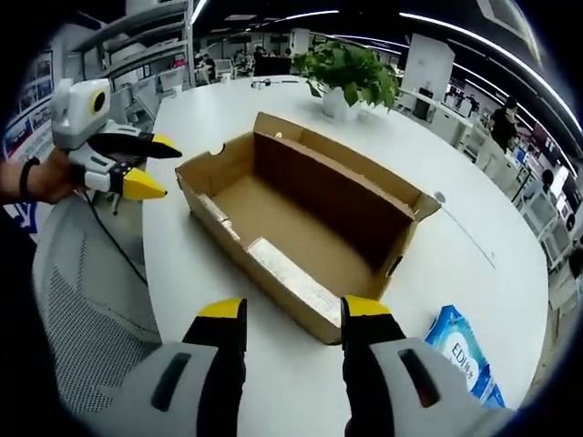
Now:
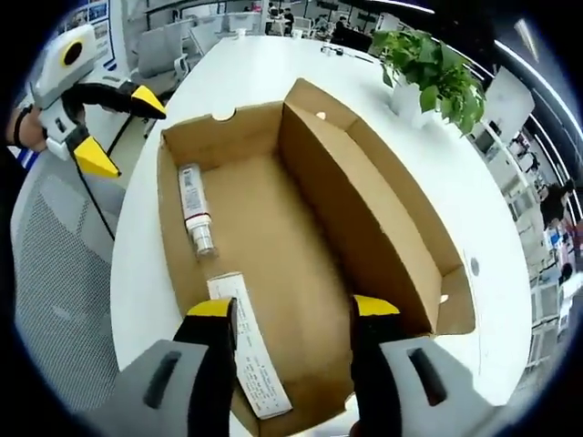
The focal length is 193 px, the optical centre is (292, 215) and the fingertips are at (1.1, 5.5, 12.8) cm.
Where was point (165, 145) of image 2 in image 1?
[183, 178]
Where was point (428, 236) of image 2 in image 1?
[391, 187]
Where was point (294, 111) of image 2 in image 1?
[265, 135]
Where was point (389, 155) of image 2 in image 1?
[337, 145]
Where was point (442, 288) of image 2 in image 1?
[415, 211]
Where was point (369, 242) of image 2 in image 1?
[353, 200]
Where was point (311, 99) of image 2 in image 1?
[271, 125]
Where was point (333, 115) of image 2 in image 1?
[288, 132]
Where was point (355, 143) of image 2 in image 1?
[307, 147]
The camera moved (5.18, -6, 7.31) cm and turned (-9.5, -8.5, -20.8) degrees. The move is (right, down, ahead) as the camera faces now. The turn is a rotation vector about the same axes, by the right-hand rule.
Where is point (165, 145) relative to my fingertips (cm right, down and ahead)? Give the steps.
In image 1: (183, 178)
Lens distortion: too large to triangulate
Estimated depth ≈ 16.7 cm
Right of the camera ≈ -13.9 cm
Down from the camera ≈ -7.7 cm
Offset = (right, down, depth) - fingertips = (-13.9, -7.7, 16.7) - (1.1, 5.5, 12.8) = (-15.0, -13.2, 3.9) cm
If I closed now, would that point be between the fingertips? no
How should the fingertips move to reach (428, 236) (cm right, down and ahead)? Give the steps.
In image 1: (391, 187)
Lens distortion: too large to triangulate
Estimated depth ≈ 22.4 cm
Right of the camera ≈ 19.5 cm
Down from the camera ≈ 3.0 cm
Offset = (right, down, depth) - fingertips = (19.5, 3.0, 22.4) - (1.1, 5.5, 12.8) = (18.4, -2.5, 9.6) cm
If I closed now, would that point be between the fingertips? no
